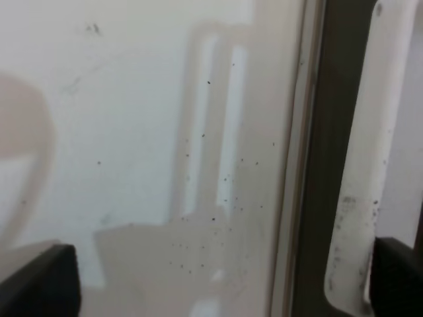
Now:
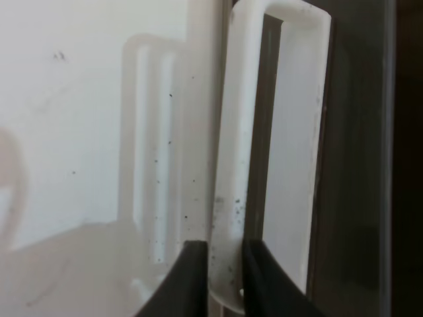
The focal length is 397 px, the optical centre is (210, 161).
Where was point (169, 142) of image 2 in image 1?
[203, 135]
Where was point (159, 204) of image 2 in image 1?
[188, 203]
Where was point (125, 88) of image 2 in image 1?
[160, 70]
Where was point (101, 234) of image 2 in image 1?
[124, 235]
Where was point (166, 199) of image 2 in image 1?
[195, 198]
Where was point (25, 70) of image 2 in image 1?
[51, 40]
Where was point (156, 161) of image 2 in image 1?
[188, 155]
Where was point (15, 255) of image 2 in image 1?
[28, 255]
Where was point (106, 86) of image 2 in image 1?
[140, 65]
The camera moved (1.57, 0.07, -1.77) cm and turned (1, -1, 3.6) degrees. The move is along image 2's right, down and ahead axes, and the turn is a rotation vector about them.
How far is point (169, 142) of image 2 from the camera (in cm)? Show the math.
Same point in image 1: (203, 135)
Lens distortion: small
With the camera's turn undone = (203, 135) rotated by (-1, 1, -3.6) degrees = (209, 142)
Parallax in x = 209 - 169 = 40 px
Pixels from centre = 209 - 210 = -1 px
Depth = (focal length × move right - pixels from centre × move ahead) / parallax = (397 × 1.57 - (-1) × (-1.77)) / 40 = (623.29 - 1.77) / 40 = 621.52 / 40 = 15.5 cm
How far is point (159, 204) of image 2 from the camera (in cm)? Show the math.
Same point in image 1: (188, 203)
Lens distortion: small
With the camera's turn undone = (188, 203) rotated by (-1, 1, -3.6) degrees = (198, 211)
Parallax in x = 198 - 159 = 39 px
Pixels from centre = 198 - 210 = -12 px
Depth = (focal length × move right - pixels from centre × move ahead) / parallax = (397 × 1.57 - (-12) × (-1.77)) / 39 = (623.29 - 21.24) / 39 = 602.05 / 39 = 15.4 cm
